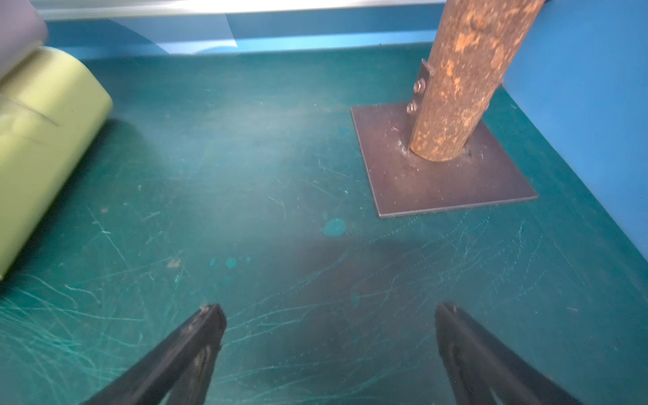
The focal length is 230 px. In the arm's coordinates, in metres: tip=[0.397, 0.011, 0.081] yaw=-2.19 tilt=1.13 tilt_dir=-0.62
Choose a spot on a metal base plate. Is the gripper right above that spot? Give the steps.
Metal base plate: at (446, 174)
Going straight down, the gripper lands at: (331, 350)
Gap right in the picture ≈ 0.117 m
Gap up in the picture ≈ 0.140 m
Picture right, in the arm's axes = (cos(yaw), sin(yaw)) = (cos(-2.19), sin(-2.19)) = (-0.580, -0.814)
Picture up, in the arm's axes = (-sin(yaw), cos(yaw)) = (0.814, -0.580)
Move = gap right · picture right + gap up · picture up = 0.117 · (-0.580, -0.814) + 0.140 · (0.814, -0.580) = (0.046, -0.176) m
New position = tip + move = (0.397, 0.011) + (0.046, -0.176) = (0.443, -0.165) m
Distance to move = √(0.046² + (-0.176)²) = 0.182 m
Lined up (within 0.02 m)? 0.182 ≥ 0.02, so no
